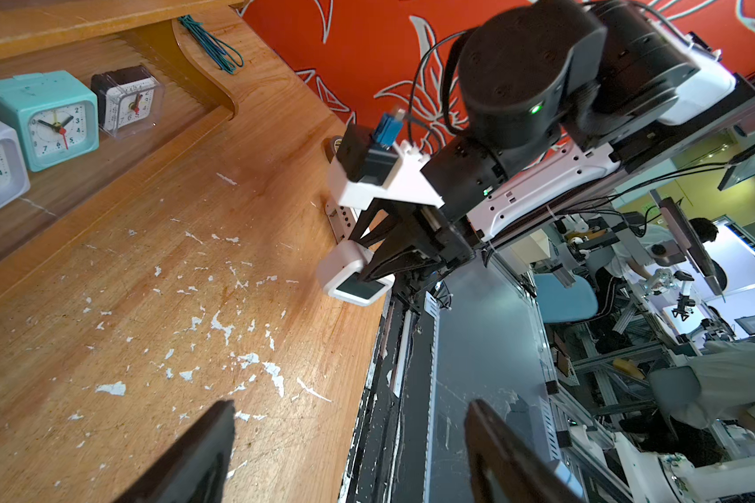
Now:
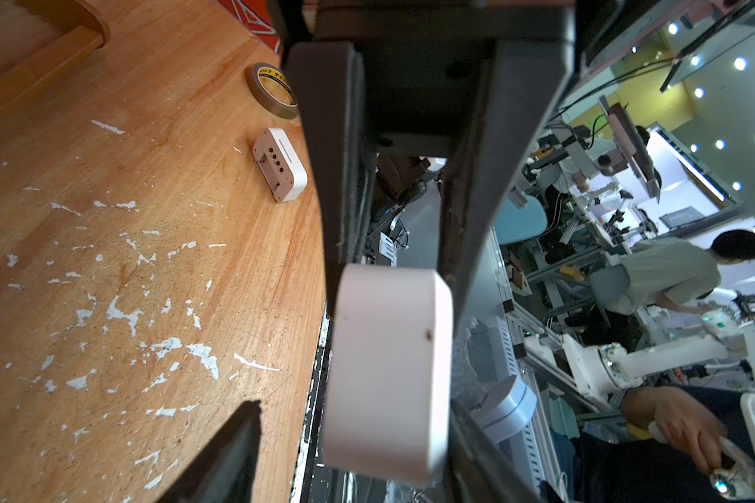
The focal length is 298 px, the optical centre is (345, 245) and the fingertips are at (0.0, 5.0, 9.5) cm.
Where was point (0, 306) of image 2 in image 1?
[147, 304]
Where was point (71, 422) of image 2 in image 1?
[178, 406]
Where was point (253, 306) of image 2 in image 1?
[315, 339]
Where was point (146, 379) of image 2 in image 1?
[231, 384]
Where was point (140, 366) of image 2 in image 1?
[228, 372]
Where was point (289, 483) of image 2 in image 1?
out of view
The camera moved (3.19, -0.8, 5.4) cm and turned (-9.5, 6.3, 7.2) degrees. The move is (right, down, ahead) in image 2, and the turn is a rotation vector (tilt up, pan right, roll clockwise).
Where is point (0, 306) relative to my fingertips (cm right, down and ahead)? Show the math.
In image 1: (147, 304)
Lens distortion: small
Corrected for the turn = (147, 304) rotated by (9.5, -6.3, -7.2) degrees = (109, 284)
Shift in x = 109 - 0 = 109 px
Pixels from centre = 109 - 345 = -236 px
Depth = (focal length · move right - pixels from centre · move ahead) / shift = (298 · 3.19 - (-236) · 5.4) / 109 = (950.62 - (-1274.4)) / 109 = 2225.02 / 109 = 20.4 cm
Right of the camera ≈ -23.8 cm
Down from the camera ≈ 4.0 cm
From the fingertips = (right, down, depth) - fingertips = (-23.8, 4.0, 20.4) - (0.0, 5.0, 9.5) = (-23.8, -1.0, 10.9) cm
Is that point where the fingertips would close? no
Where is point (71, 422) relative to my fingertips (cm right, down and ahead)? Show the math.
In image 1: (178, 406)
Lens distortion: small
Corrected for the turn = (178, 406) rotated by (9.5, -6.3, -7.2) degrees = (166, 376)
Shift in x = 166 - 71 = 95 px
Pixels from centre = 166 - 345 = -179 px
Depth = (focal length · move right - pixels from centre · move ahead) / shift = (298 · 3.19 - (-179) · 5.4) / 95 = (950.62 - (-966.6)) / 95 = 1917.22 / 95 = 20.2 cm
Right of the camera ≈ -18.7 cm
Down from the camera ≈ 11.3 cm
From the fingertips = (right, down, depth) - fingertips = (-18.7, 11.3, 20.2) - (0.0, 5.0, 9.5) = (-18.7, 6.3, 10.7) cm
Is that point where the fingertips would close? no
